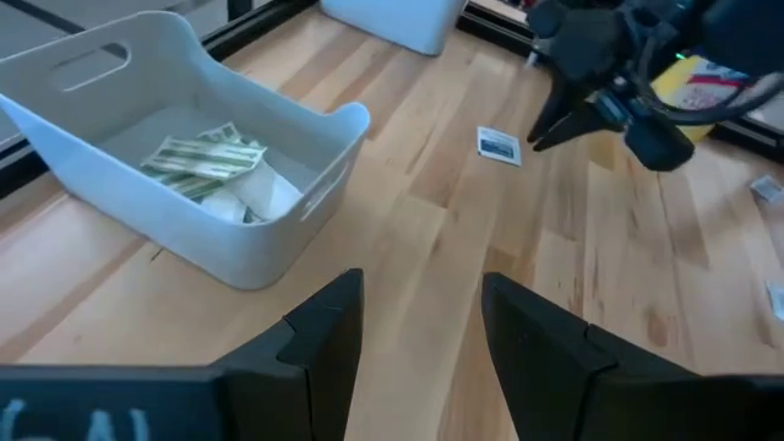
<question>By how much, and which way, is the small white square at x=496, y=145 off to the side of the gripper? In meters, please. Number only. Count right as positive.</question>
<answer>0.101</answer>
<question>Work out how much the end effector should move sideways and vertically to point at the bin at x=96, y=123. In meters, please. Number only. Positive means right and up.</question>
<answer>[-0.234, 0.026]</answer>
